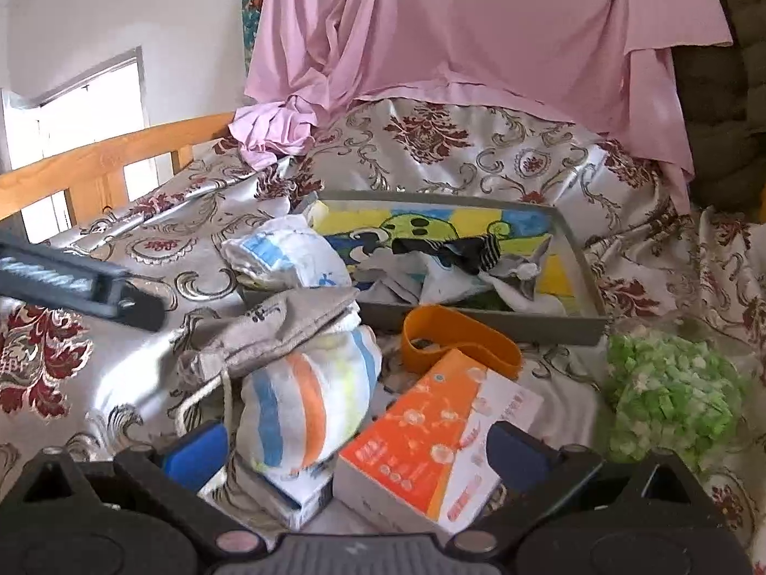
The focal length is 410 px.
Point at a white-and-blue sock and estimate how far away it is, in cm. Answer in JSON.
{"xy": [287, 258], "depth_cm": 38.2}
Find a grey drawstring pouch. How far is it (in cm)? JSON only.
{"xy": [276, 329], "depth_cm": 28.5}
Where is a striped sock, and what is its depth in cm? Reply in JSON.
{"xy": [309, 400], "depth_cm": 21.1}
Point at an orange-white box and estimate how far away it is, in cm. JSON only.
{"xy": [440, 439], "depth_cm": 21.7}
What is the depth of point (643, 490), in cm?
6.2
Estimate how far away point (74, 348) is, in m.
0.247
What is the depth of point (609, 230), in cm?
50.4
